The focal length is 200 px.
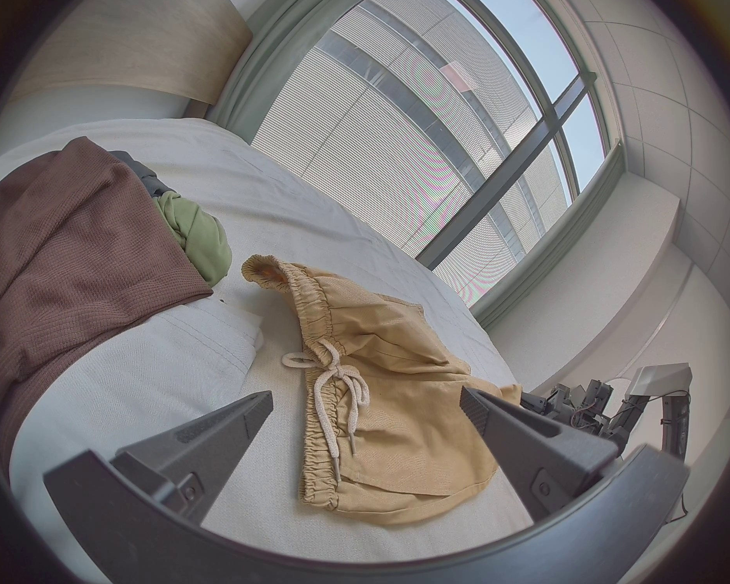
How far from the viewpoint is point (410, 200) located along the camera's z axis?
118.3cm

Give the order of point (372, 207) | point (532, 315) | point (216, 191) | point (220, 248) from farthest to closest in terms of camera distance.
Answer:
point (532, 315)
point (372, 207)
point (216, 191)
point (220, 248)

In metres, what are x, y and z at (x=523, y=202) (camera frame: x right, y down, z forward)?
(1.171, -0.663, 1.178)

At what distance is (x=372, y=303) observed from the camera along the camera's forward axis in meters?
0.204

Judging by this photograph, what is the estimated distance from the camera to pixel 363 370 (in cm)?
20.8

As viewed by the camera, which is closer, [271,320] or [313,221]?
[271,320]

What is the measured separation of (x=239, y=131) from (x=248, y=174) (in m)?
0.621

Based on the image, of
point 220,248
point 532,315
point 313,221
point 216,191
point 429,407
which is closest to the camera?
point 220,248

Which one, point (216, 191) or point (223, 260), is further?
point (216, 191)

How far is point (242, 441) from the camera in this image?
0.202 ft

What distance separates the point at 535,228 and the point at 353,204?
1499 millimetres

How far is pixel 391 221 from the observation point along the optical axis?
1.255 metres

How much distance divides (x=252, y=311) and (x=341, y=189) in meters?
1.080

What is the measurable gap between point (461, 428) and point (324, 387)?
0.684 ft

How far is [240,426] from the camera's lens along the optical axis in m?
0.061

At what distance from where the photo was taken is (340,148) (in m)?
0.939

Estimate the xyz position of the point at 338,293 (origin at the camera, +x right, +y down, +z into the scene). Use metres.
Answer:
(-0.025, 0.002, 0.188)

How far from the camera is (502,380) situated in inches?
25.15

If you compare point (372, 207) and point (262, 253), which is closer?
point (262, 253)

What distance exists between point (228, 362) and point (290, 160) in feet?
3.754

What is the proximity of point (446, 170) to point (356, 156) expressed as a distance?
555 millimetres

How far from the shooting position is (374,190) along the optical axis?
3.665 feet

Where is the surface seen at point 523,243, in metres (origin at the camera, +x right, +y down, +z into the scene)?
(1.330, -0.403, 1.394)
